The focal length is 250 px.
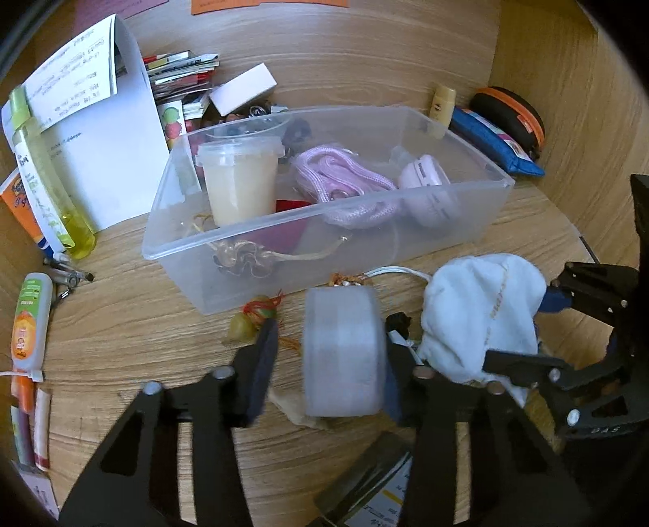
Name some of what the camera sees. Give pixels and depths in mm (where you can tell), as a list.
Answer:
- round white case (345, 353): 86 mm
- clear bin (325, 251)

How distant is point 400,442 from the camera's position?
0.283 ft

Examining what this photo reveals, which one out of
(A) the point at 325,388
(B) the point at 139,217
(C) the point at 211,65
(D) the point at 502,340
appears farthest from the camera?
(B) the point at 139,217

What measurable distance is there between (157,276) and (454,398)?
0.707 feet

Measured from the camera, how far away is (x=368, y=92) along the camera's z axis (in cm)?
32.2

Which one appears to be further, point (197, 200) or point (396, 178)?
point (396, 178)

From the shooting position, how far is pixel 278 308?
6.51 inches

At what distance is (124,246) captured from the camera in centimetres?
19.4

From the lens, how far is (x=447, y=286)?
0.420ft

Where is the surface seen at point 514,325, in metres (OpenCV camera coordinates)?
(0.110, 0.037, 0.110)

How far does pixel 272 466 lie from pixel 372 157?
315mm

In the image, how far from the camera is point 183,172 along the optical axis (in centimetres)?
18.1

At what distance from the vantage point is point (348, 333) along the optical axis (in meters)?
0.091

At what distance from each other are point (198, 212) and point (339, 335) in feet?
0.618

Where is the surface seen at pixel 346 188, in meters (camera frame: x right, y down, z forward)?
(0.019, -0.064, 0.210)

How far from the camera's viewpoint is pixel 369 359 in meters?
0.084

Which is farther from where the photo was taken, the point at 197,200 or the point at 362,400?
the point at 197,200

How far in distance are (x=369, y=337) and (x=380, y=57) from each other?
39.3 cm
